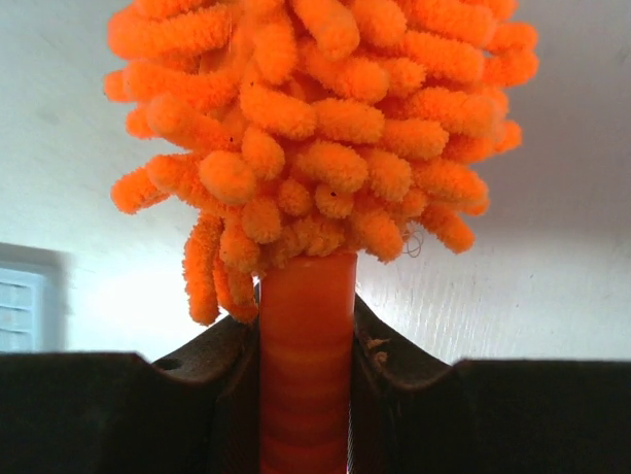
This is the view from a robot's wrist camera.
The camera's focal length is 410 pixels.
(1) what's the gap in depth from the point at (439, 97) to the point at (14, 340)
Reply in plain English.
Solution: Close to 0.125 m.
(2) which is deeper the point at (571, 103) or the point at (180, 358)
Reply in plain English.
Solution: It would be the point at (571, 103).
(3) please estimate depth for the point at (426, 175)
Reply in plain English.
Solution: Roughly 0.091 m from the viewpoint.
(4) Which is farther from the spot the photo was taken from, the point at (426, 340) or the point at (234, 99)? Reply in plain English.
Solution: My answer is the point at (426, 340).
